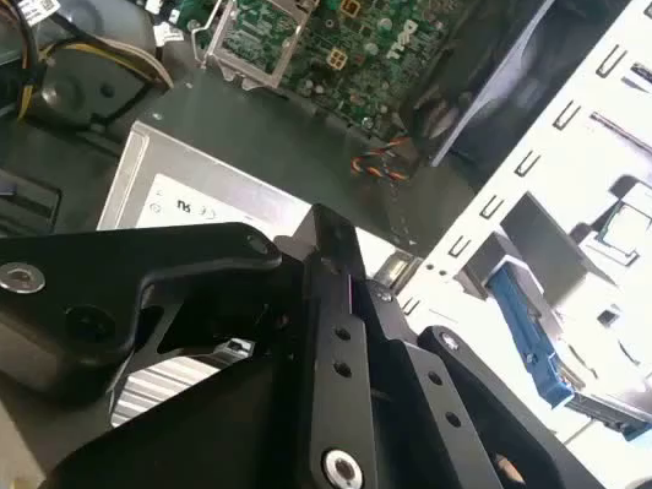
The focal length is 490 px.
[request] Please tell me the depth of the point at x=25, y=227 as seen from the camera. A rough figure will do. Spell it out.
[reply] twenty-two centimetres
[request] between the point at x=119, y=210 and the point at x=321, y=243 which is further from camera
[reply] the point at x=119, y=210
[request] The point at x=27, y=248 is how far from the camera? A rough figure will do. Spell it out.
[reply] eight centimetres
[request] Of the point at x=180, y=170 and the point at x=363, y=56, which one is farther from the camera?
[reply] the point at x=363, y=56
